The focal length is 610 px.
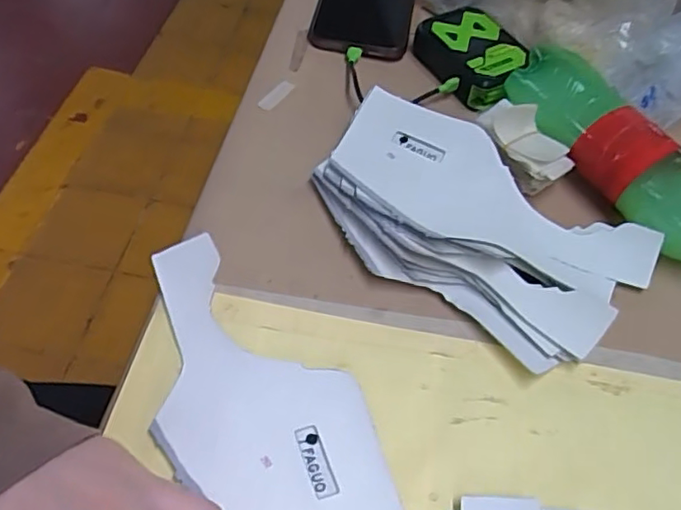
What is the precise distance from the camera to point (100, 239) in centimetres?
123.8

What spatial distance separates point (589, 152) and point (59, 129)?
1.291 metres

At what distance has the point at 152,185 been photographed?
1.324 meters

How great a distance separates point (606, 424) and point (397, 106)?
23.2cm

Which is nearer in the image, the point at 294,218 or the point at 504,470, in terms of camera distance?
the point at 504,470

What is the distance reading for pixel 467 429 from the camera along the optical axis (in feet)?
1.040

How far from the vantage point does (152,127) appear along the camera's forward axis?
1.411m

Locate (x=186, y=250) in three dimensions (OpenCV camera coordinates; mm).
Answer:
(-90, -3, 362)

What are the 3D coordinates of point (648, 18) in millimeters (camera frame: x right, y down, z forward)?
(225, -173, 441)

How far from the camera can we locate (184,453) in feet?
0.968

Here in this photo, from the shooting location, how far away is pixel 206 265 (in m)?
0.357

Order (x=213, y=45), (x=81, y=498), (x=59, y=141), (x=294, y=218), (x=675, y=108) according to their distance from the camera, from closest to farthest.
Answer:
(x=81, y=498), (x=294, y=218), (x=675, y=108), (x=59, y=141), (x=213, y=45)

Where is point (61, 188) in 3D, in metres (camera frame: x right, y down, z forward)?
(-0.589, -0.141, 1.303)

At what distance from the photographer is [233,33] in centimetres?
165.2

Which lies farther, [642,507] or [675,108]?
[675,108]

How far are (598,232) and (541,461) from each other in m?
0.152

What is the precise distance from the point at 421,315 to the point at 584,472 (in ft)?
0.385

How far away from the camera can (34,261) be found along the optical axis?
1.225 meters

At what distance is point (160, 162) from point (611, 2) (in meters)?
1.096

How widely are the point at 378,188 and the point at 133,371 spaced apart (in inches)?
7.17

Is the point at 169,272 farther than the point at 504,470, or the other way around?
the point at 169,272

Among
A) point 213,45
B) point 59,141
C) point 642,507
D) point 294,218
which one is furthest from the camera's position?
point 213,45

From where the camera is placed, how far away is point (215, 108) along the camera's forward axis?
1.457 metres
